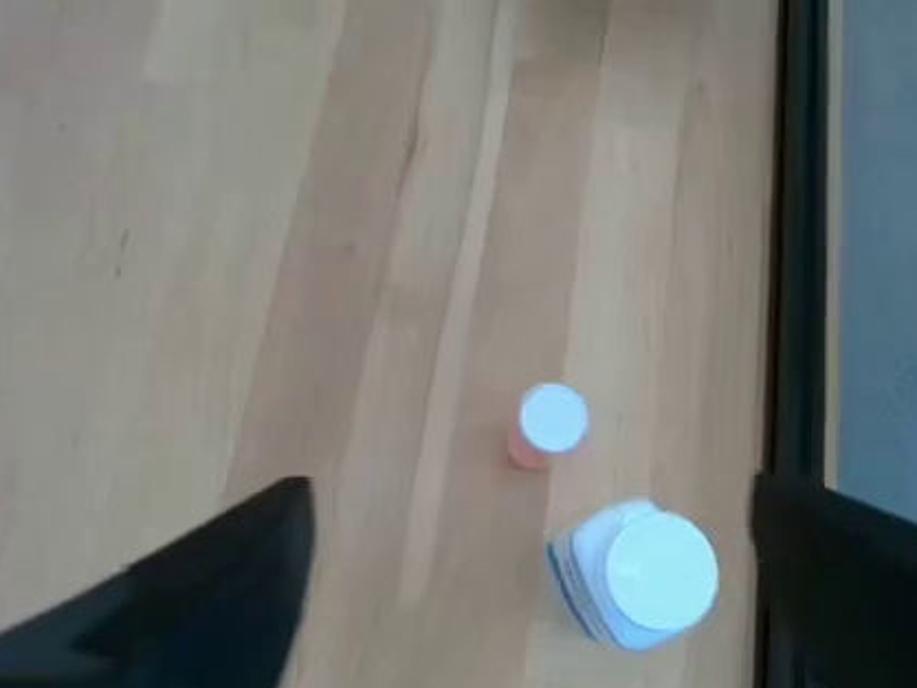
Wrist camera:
> Tell me whether the white cap at (548,423) is left or right of the end effector. Tell me briefly.
Looks like right.
> I need the distance between the fingertips and the white medicine bottle at (634,576). Tell me briefly.
5.5 inches away.
> What advance is still needed to bring the fingertips level with the white cap at (548,423)? Tell me briefly.
About 6.0 inches.
